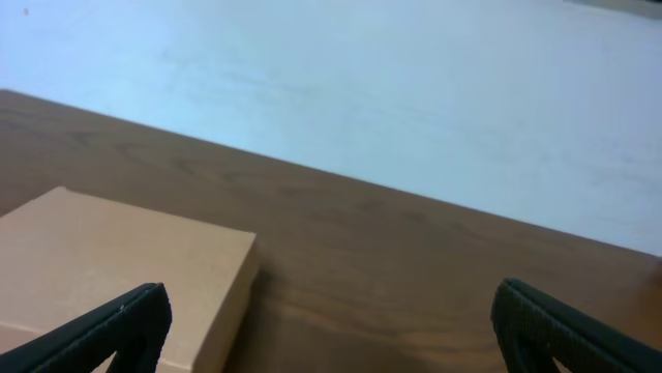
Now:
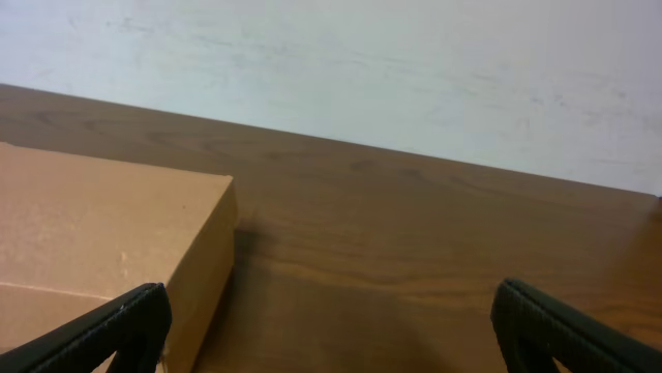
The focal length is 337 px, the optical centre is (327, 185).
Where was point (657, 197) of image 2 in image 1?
[657, 258]
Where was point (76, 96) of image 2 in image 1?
[110, 116]
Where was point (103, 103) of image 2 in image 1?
[135, 124]
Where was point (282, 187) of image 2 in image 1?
[296, 225]
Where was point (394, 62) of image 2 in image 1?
[409, 112]
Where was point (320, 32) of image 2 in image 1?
[342, 80]
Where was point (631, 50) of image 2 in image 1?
[636, 119]
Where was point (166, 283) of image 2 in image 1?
[199, 346]
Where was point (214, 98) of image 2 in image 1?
[237, 129]
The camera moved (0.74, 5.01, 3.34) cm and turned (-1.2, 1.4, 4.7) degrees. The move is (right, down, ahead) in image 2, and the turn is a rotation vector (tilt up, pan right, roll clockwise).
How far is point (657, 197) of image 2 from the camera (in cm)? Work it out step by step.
Same point in image 1: (657, 258)
Lens distortion: small
Without the rotation = (657, 258) rotated by (1.2, -1.4, -4.7) degrees = (645, 223)
Shift in y = 223 − 197 = 26 px
Pixels from centre = 223 − 185 = 38 px
Depth = (focal length × move down − pixels from centre × move ahead) ÷ shift = (337 × 5.01 − 38 × 3.34) ÷ 26 = (1688.37 − 126.92) ÷ 26 = 1561.45 ÷ 26 = 60.1 cm
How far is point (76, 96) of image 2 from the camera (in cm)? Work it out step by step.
Same point in image 1: (110, 116)
Lens distortion: small
Without the rotation = (110, 116) rotated by (1.2, -1.4, -4.7) degrees = (92, 126)
Shift in y = 126 − 96 = 30 px
Pixels from centre = 126 − 185 = -59 px
Depth = (focal length × move down − pixels from centre × move ahead) ÷ shift = (337 × 5.01 − (-59) × 3.34) ÷ 30 = (1688.37 − (-197.06)) ÷ 30 = 1885.43 ÷ 30 = 62.8 cm
